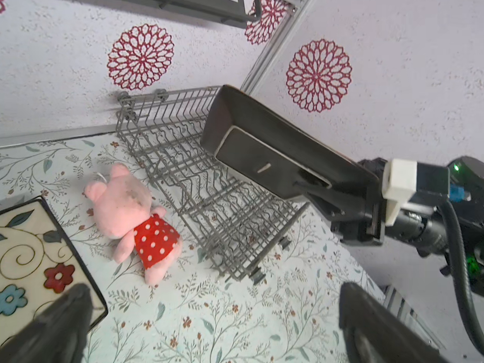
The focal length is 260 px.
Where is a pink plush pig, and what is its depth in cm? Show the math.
Pixel: (127, 219)
Edges: (101, 181), (166, 270)
Size in the image = √((166 − 101)² + (270 − 181)²) = 110 px
Real size ≈ 18.6 cm
Depth = focal length × real size ÷ size in the image = 260 × 18.6 ÷ 110 = 44.0 cm
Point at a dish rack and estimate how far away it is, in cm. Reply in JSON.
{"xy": [238, 220], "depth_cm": 64.4}
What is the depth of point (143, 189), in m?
0.498
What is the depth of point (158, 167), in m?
0.641
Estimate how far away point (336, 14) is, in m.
0.756
